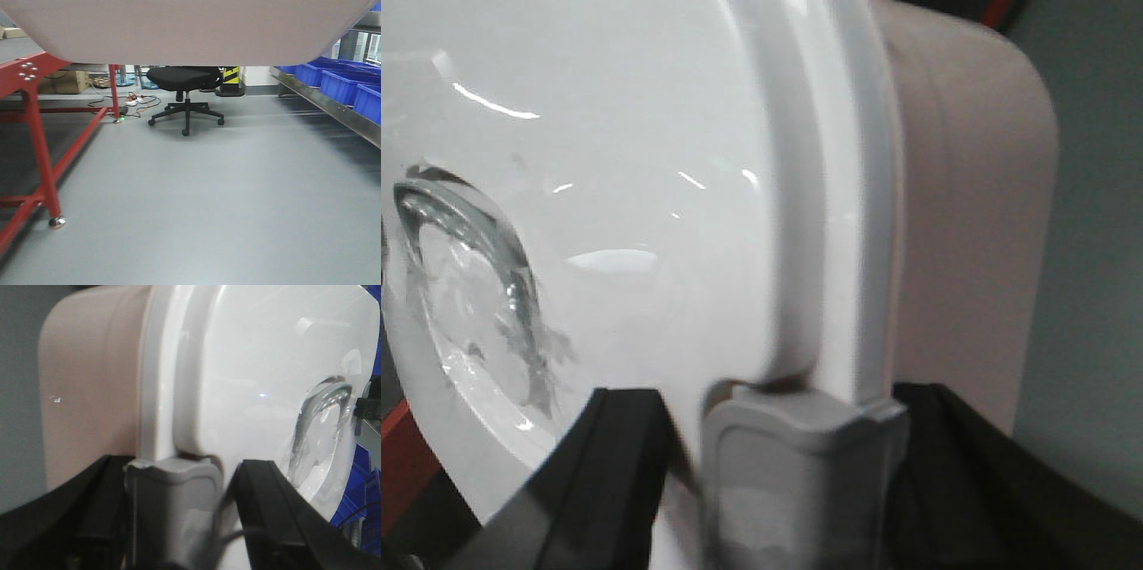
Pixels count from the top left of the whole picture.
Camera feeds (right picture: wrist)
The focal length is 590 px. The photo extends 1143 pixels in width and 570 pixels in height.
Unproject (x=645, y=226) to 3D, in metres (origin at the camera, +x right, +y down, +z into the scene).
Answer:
(-0.020, -0.007, 0.101)

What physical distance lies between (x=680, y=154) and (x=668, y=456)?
54 mm

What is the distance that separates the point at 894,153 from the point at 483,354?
0.134 m

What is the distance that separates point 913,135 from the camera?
0.090 metres

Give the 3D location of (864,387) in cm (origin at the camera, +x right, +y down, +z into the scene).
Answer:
(1.5, 1.8, 8.6)

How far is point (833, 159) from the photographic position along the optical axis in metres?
0.084

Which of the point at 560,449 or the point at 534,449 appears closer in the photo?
the point at 560,449

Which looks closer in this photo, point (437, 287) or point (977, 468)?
point (977, 468)

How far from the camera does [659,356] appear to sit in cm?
10.8

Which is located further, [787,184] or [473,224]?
[473,224]

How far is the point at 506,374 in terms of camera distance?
162 mm

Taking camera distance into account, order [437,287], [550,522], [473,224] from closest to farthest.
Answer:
[550,522], [473,224], [437,287]

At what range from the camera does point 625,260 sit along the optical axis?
0.109 m

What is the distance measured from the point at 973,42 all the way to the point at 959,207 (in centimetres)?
3.5

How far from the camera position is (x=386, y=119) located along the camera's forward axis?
0.532 ft

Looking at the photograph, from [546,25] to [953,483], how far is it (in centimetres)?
9.8

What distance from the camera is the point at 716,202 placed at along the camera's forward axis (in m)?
0.089

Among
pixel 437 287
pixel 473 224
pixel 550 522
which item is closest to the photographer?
pixel 550 522

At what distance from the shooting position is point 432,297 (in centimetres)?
18.8

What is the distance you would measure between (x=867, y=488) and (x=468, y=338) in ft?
0.438

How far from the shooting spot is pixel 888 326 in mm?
86

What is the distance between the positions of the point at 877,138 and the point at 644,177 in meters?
0.038

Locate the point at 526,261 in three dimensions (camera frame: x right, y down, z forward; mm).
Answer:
(-54, -1, 136)
